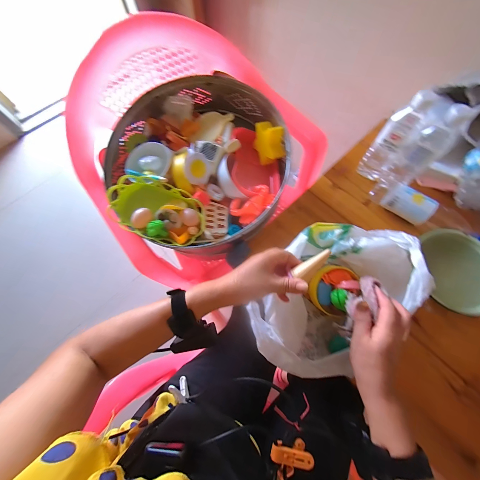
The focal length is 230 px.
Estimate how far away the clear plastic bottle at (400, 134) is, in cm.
51.0
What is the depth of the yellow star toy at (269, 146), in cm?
54.5
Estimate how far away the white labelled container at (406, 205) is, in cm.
52.9
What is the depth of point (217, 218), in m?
0.49
